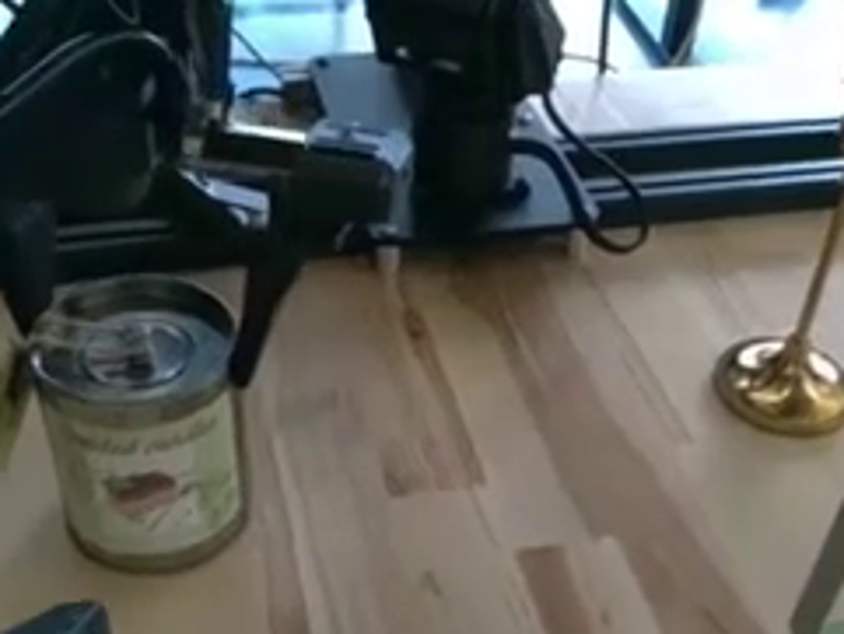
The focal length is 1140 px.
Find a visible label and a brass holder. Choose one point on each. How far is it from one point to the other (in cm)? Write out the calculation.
Visible label: pixel (148, 478), depth ≈ 43.2 cm
Brass holder: pixel (779, 380), depth ≈ 54.1 cm
Difference across the image ≈ 27.7 cm
Depth difference = 54.1 - 43.2 = 10.9 cm
Total distance = sqrt(difference across the image^2 + depth difference^2) = sqrt(27.7^2 + 10.9^2) = 29.8 cm
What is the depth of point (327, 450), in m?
0.51
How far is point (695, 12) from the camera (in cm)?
270.4
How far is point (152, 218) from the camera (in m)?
0.61
